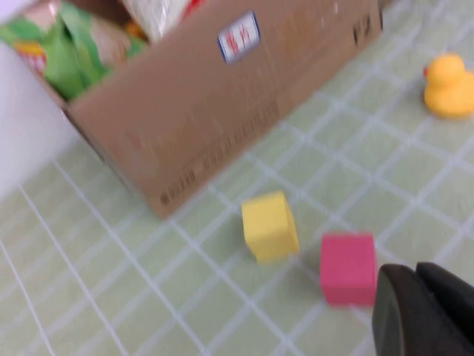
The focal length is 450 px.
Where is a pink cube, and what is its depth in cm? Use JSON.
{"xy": [348, 254], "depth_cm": 30.1}
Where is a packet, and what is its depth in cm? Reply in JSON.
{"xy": [71, 46], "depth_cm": 34.7}
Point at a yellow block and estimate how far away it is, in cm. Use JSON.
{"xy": [270, 233], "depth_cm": 33.5}
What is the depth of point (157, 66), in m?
0.327
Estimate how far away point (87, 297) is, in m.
0.399
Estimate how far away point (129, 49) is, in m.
0.360
